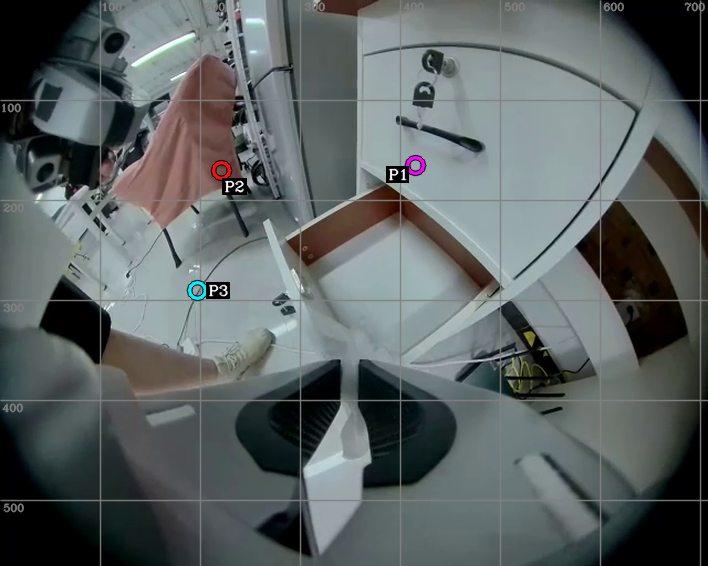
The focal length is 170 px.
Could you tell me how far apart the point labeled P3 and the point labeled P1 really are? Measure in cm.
about 101.1 centimetres

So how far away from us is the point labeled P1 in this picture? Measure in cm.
about 18.0 centimetres

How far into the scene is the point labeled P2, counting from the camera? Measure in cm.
about 59.1 centimetres

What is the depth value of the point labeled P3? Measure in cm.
about 67.4 centimetres

